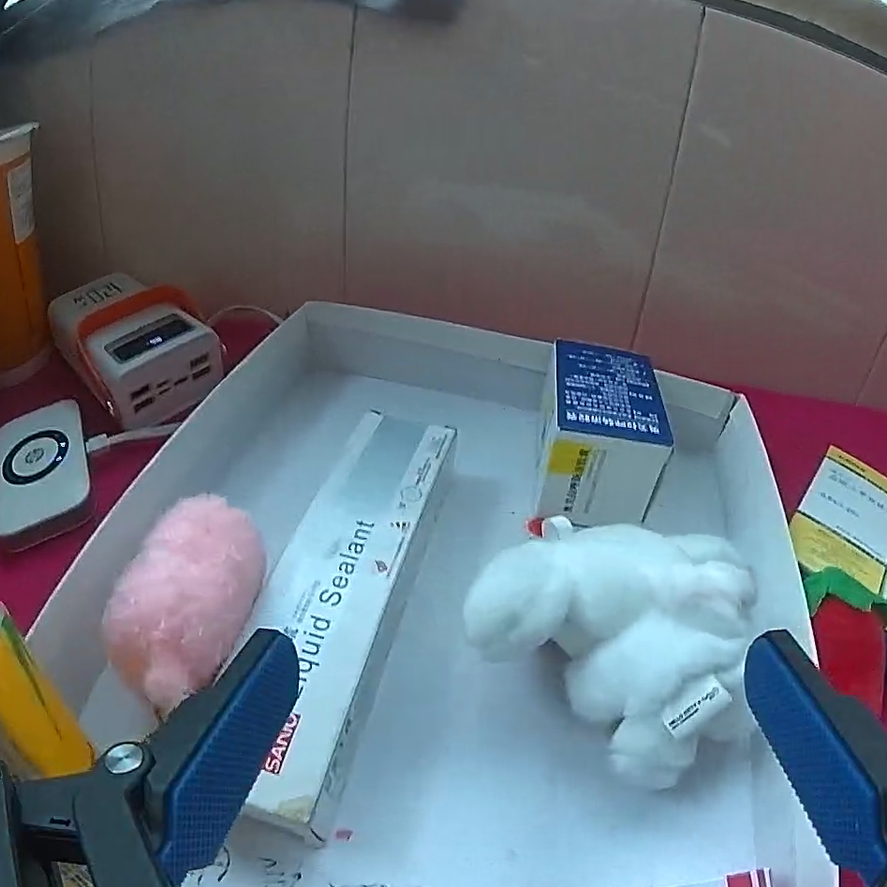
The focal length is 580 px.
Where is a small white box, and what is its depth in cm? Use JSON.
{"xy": [608, 438], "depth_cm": 23.1}
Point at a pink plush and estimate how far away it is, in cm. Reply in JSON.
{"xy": [181, 603], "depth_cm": 13.6}
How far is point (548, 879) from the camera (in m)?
0.144
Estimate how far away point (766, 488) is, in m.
0.247
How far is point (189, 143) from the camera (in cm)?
28.3
